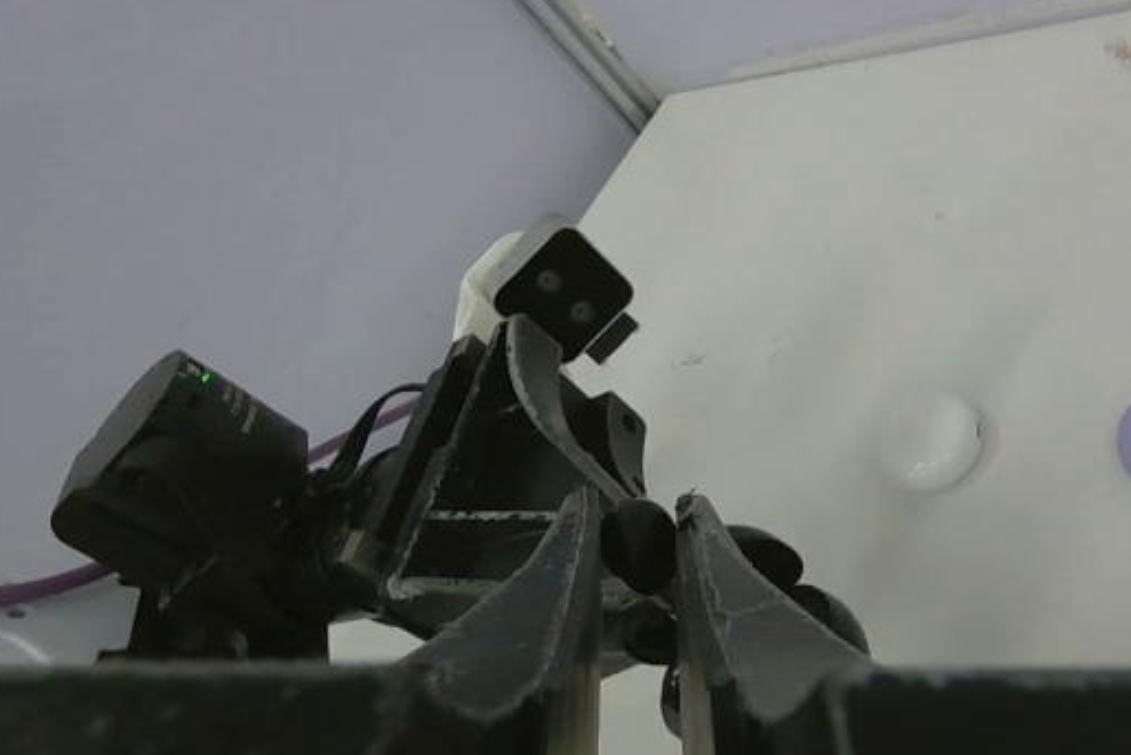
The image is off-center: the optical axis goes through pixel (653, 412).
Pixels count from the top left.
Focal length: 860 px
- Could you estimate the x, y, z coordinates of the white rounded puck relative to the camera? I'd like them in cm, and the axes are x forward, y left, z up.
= (38.9, -12.5, -1.4)
